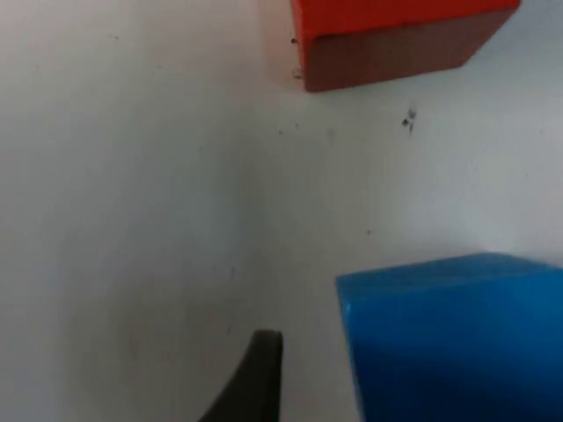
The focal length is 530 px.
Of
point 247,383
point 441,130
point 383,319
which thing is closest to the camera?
point 247,383

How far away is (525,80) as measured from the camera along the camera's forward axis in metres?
0.171

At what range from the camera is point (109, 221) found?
0.580ft

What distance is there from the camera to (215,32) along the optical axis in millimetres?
176

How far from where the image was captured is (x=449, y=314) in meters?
0.124

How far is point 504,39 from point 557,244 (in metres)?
0.067

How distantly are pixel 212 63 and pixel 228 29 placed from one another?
12 mm

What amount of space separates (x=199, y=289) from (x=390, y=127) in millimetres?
82

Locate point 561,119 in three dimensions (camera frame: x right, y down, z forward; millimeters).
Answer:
(89, -34, 171)

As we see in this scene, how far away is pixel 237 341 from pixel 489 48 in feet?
0.408

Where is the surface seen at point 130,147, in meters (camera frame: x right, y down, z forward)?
(-0.049, -0.026, 0.177)

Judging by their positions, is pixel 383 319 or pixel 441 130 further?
pixel 441 130

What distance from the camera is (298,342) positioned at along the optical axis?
0.175 metres

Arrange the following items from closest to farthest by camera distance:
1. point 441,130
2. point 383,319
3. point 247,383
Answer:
1. point 247,383
2. point 383,319
3. point 441,130

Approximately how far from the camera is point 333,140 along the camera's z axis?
0.574 feet

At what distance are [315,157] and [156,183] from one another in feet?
0.174

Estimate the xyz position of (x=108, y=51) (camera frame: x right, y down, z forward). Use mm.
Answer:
(-56, -57, 177)

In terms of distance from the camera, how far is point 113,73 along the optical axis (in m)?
0.177

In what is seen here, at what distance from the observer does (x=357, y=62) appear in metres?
0.151

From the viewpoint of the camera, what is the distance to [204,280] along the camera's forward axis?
0.576 ft

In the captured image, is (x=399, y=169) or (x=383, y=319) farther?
(x=399, y=169)

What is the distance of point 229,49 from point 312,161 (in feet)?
0.149

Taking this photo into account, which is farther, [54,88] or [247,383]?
[54,88]
